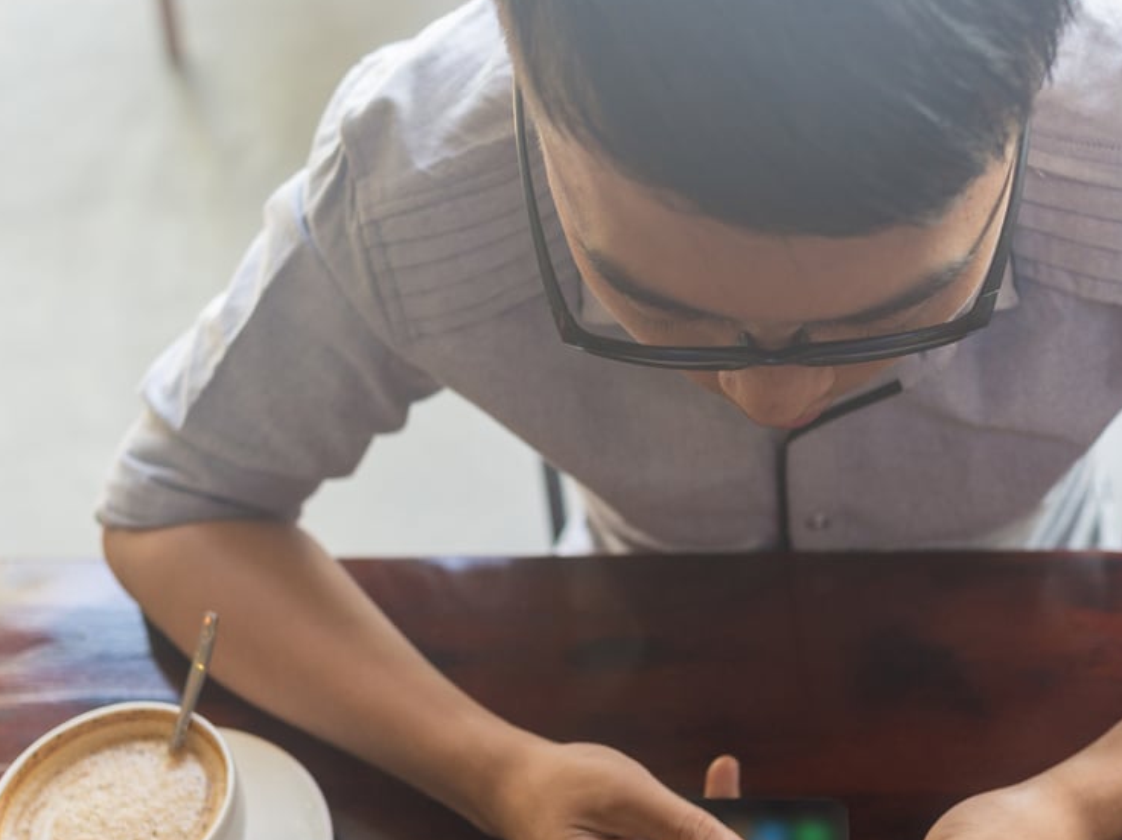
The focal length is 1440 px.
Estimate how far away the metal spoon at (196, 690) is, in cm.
88.4
